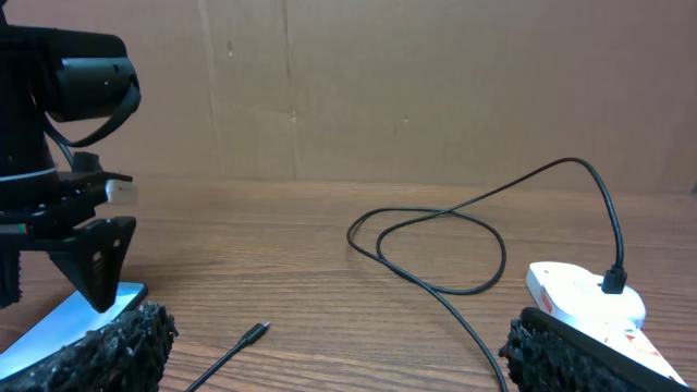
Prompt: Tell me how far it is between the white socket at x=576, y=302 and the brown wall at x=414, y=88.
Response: roughly 382 mm

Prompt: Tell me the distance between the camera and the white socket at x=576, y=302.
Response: roughly 293 mm

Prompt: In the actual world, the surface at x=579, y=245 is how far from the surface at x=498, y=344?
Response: roughly 224 mm

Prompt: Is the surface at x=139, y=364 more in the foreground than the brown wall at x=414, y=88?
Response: yes

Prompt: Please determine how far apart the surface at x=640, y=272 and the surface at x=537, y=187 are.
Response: roughly 229 mm

